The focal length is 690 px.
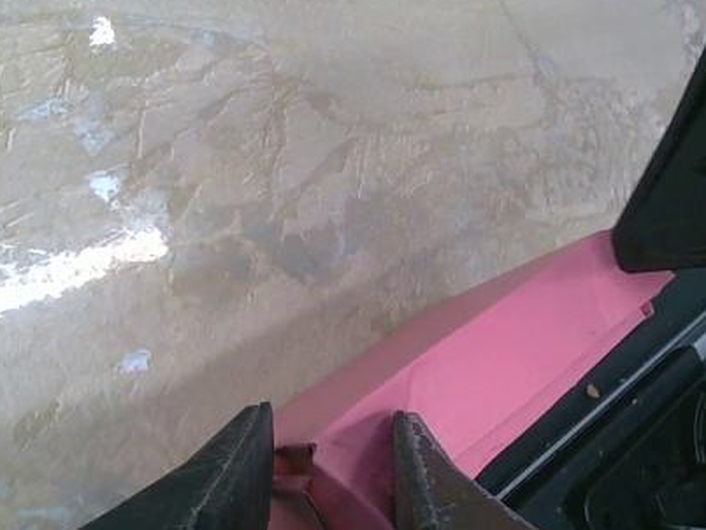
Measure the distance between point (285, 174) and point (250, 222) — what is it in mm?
24

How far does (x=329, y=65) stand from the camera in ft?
0.872

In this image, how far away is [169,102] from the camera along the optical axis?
0.226 m

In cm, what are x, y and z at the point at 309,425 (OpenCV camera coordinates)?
(-0.9, 3.4, 14.3)

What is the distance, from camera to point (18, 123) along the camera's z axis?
0.199 metres

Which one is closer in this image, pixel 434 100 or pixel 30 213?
pixel 30 213

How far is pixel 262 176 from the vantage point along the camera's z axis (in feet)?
0.779

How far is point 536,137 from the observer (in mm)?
319

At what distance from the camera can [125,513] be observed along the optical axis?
0.088 metres

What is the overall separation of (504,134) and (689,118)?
15.3 centimetres

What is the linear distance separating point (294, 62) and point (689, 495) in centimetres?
24.4

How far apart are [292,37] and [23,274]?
131 mm

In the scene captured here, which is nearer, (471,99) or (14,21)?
(14,21)

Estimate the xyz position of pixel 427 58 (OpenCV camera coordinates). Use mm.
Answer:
(32, -87, 295)

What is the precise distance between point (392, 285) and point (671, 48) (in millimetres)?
264

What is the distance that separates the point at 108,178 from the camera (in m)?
0.209

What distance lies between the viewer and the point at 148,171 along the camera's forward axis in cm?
21.6

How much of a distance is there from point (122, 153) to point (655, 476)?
250 mm

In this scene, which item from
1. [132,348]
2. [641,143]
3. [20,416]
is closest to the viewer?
[20,416]

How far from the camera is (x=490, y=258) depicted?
28.5 cm

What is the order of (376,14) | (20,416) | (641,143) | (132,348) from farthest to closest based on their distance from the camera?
(641,143), (376,14), (132,348), (20,416)

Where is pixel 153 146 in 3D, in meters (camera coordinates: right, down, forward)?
(-0.063, -0.037, 0.219)
